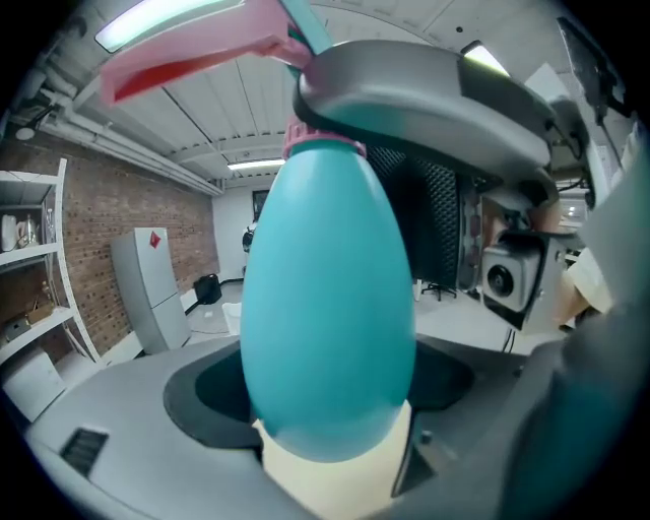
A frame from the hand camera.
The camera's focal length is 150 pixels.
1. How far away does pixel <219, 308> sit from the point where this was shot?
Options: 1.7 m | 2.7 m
2.7 m
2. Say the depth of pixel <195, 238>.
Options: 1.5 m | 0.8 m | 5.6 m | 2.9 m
2.9 m
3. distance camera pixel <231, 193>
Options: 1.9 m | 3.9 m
3.9 m
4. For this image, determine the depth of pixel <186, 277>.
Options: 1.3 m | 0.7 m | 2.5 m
2.5 m
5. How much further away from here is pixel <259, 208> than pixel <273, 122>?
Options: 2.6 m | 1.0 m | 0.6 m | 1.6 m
2.6 m
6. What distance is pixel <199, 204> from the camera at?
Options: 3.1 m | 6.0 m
3.1 m
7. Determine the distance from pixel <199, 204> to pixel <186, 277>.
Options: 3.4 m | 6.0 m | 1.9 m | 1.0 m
1.9 m
